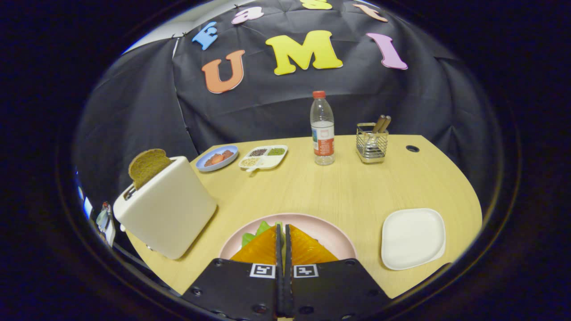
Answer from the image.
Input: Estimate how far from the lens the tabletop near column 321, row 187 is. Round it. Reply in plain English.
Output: Around 0.34 metres.
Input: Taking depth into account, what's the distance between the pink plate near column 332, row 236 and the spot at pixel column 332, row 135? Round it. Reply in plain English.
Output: Roughly 0.29 metres in a straight line.
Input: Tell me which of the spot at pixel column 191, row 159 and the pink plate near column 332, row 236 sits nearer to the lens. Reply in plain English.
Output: Going with the pink plate near column 332, row 236.
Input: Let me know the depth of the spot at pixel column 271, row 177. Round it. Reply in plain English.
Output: Around 0.41 metres.
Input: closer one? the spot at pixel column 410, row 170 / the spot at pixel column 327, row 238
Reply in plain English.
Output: The spot at pixel column 327, row 238.
